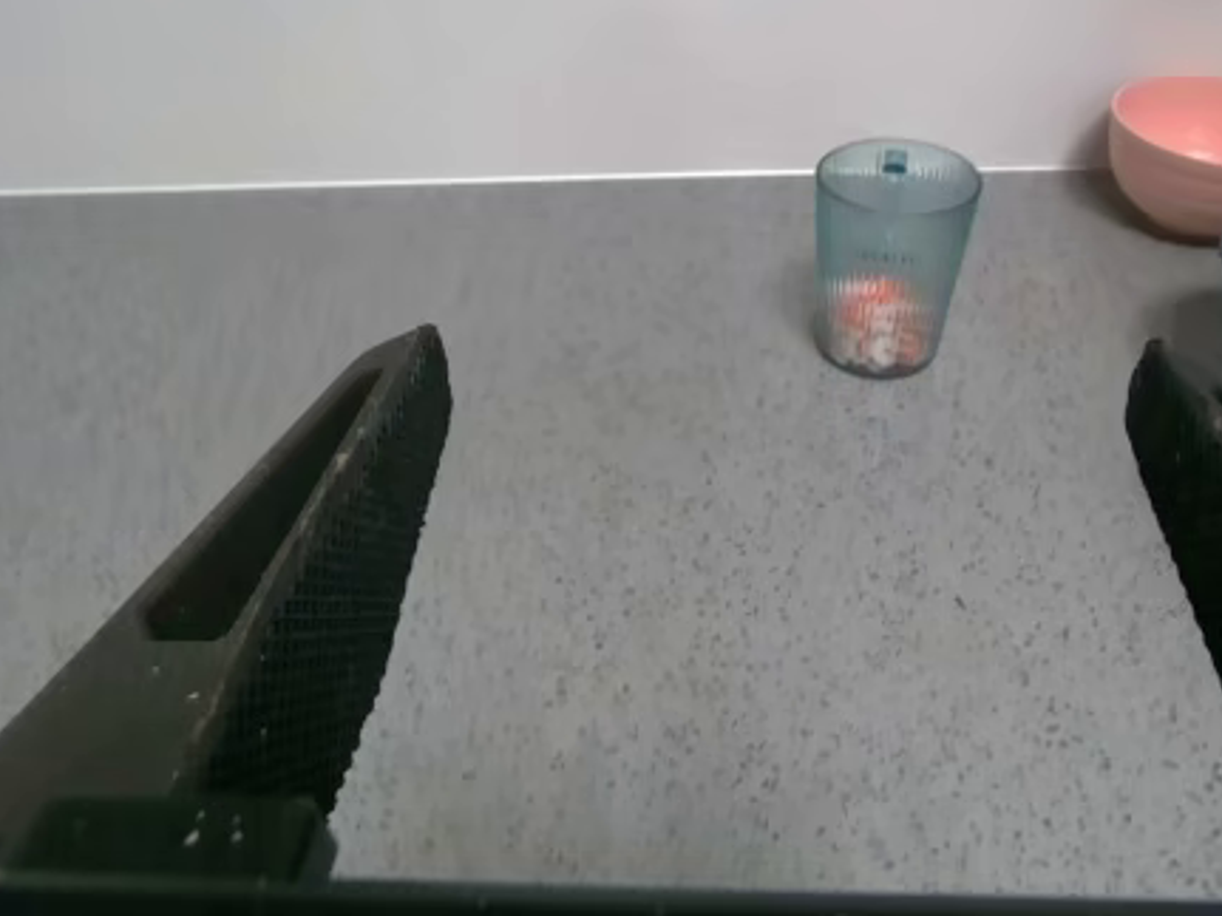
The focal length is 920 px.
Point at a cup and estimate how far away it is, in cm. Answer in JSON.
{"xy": [897, 256], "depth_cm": 45.4}
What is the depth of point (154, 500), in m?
0.451
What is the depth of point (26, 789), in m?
0.062
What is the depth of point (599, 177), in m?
0.701
